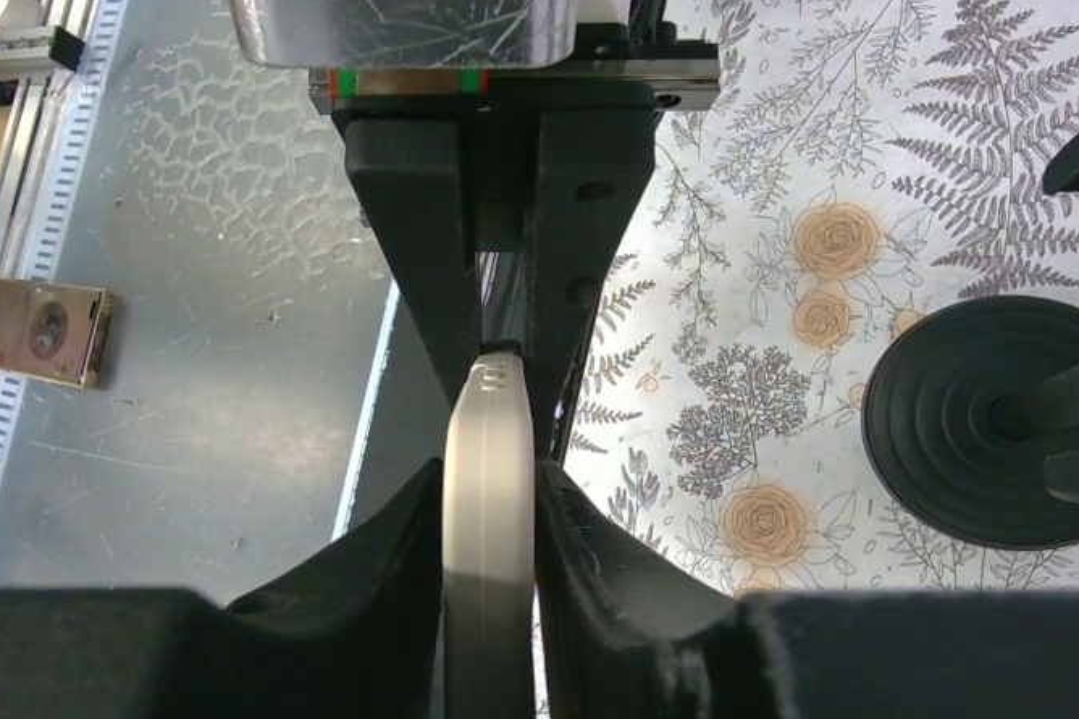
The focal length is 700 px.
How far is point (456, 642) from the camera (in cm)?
9.4
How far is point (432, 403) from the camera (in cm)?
42.3
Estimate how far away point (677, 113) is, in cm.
39.2
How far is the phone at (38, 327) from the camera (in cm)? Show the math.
Actual span: about 7.5 cm
Edge pixels: (29, 374), (47, 283)
Span in pixels = sqrt((47 - 29)^2 + (374 - 283)^2) = 93 px
Distance from the camera = focal length * actual span / span in pixels = 700 * 7.5 / 93 = 56.5 cm
